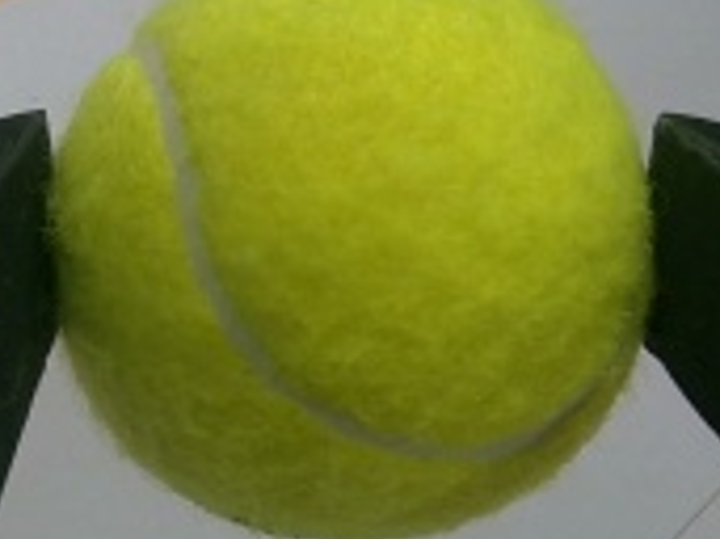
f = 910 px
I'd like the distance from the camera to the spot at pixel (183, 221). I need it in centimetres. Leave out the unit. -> 9.1
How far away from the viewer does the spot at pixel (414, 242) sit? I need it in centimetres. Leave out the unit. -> 8.9
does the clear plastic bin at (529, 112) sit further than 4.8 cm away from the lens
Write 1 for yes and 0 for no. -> clear plastic bin not visible
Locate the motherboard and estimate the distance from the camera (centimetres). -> not in the image
